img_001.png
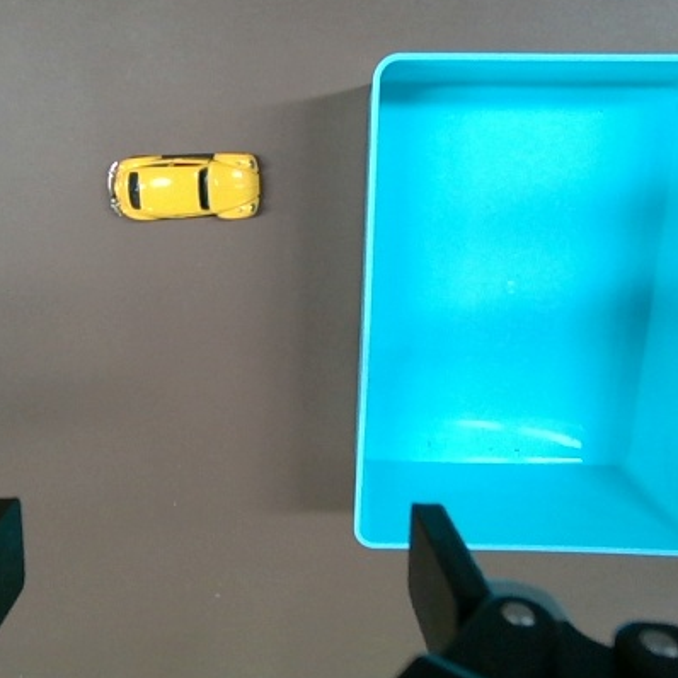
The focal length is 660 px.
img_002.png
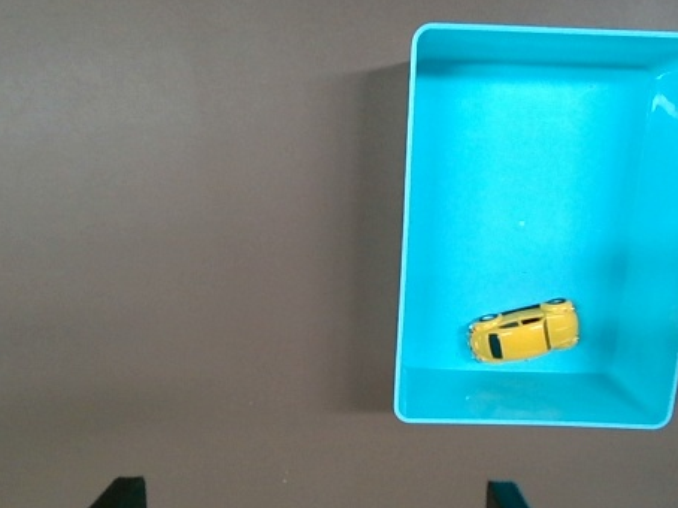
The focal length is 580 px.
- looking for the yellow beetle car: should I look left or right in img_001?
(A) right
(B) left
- (B) left
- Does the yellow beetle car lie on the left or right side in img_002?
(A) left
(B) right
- (B) right
